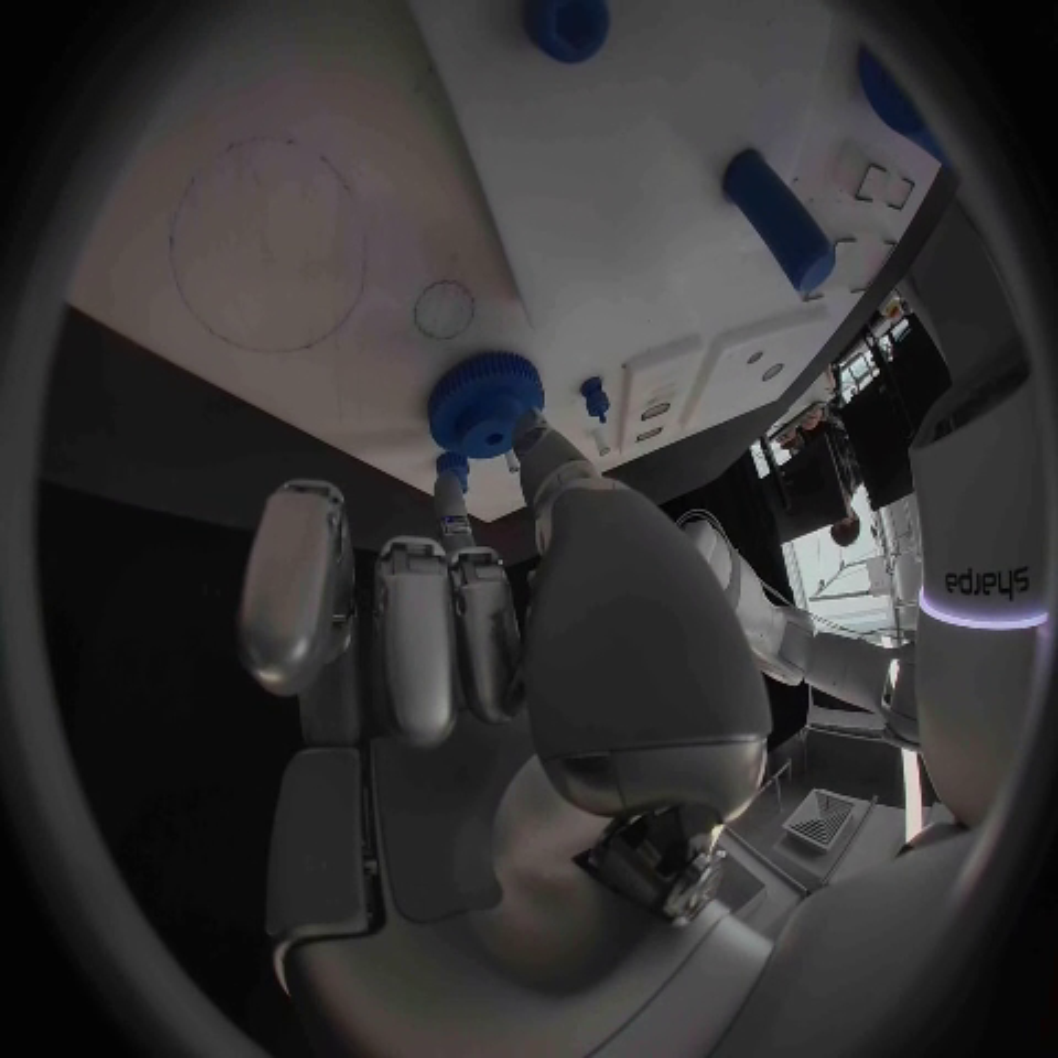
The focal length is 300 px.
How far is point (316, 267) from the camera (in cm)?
6.3
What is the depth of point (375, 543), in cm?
30.4
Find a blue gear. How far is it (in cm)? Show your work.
Position in the image: (474, 408)
Endpoints: (447, 449), (519, 357)
Span in the image = √((519 - 447)² + (449 - 357)²) = 117 px
Physical span ≈ 5.3 cm
Depth = focal length × physical span / span in the image = 300 × 5.3 / 117 = 13.6 cm
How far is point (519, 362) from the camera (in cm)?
13.0
